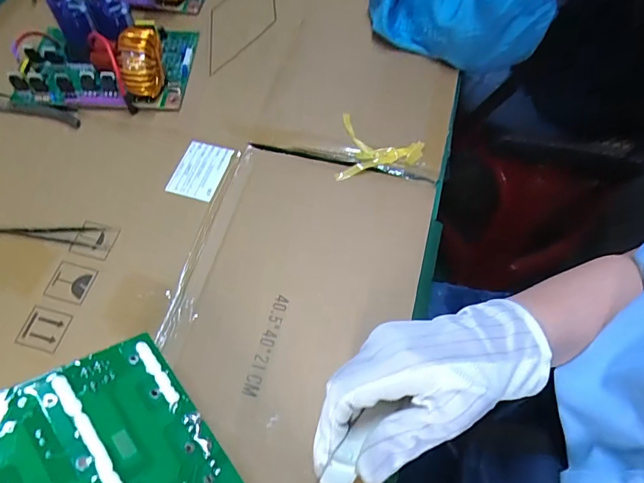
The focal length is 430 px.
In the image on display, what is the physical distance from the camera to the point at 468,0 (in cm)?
47.4

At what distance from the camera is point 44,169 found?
44.5 centimetres

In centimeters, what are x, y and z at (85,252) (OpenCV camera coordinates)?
(-22.4, 1.1, 39.3)

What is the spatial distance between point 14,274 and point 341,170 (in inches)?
12.92

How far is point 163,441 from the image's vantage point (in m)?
0.24

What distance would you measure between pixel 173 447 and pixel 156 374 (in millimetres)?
46

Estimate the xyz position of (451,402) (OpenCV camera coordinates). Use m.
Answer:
(0.071, 0.090, 0.241)

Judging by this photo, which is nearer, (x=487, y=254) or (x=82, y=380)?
(x=82, y=380)

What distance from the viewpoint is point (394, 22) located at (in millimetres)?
547

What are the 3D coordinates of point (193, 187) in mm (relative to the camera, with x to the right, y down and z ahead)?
(-130, -53, 429)

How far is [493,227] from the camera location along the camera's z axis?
92.4cm

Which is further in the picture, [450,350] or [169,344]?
[169,344]

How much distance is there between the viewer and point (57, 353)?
13.62 inches

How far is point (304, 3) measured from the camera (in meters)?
0.53

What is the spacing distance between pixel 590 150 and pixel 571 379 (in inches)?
23.19

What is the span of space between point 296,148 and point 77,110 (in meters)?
0.26

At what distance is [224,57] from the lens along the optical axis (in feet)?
2.34

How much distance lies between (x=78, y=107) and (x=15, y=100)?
0.07 metres

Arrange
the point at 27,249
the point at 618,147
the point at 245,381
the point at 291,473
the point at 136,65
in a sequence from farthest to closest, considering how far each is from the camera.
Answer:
the point at 618,147 > the point at 136,65 > the point at 27,249 > the point at 245,381 > the point at 291,473

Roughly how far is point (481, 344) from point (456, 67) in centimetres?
37.6

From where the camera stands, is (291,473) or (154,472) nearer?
(154,472)

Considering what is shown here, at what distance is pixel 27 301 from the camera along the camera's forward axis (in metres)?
0.37

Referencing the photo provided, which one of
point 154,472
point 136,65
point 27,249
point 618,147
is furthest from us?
point 618,147
